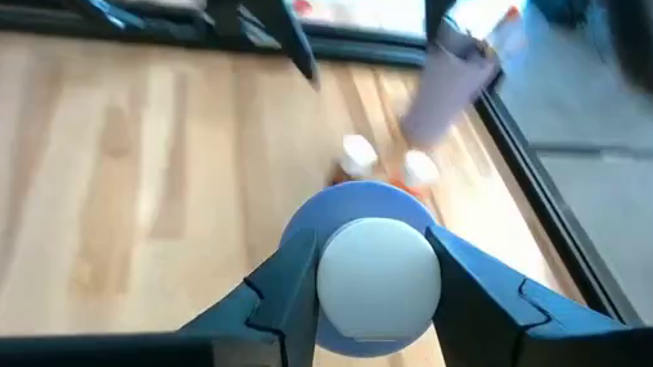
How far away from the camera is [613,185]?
1.96 m

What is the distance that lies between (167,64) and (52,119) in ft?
0.49

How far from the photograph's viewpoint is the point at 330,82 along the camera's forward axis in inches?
22.56

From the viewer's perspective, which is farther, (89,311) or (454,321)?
(89,311)

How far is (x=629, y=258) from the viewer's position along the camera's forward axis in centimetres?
167.8

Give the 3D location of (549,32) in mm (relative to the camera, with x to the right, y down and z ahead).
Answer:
(1614, -1092, 2922)

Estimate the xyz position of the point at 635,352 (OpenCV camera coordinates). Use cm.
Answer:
(3.2, 1.7, 4.1)

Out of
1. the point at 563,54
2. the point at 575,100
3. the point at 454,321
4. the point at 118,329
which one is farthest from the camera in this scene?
the point at 563,54

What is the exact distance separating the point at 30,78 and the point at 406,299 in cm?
51.1

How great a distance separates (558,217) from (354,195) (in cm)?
46.5

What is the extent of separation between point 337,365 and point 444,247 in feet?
0.91

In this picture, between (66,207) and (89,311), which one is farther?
(66,207)

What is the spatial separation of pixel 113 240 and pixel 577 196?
1991 millimetres

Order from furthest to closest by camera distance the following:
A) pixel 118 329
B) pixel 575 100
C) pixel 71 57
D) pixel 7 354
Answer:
pixel 575 100, pixel 71 57, pixel 118 329, pixel 7 354

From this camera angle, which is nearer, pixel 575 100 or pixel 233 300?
pixel 233 300

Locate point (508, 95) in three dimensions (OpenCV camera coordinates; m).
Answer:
(1.010, -0.489, 2.264)

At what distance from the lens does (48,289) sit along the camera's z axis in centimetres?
32.4

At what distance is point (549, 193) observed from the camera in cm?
51.1

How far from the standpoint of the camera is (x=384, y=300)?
9.2 centimetres

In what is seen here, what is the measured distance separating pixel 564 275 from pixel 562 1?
3121 mm

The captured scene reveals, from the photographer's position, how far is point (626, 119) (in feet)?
7.82

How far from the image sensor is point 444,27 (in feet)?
0.68

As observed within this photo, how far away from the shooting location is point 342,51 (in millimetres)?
597
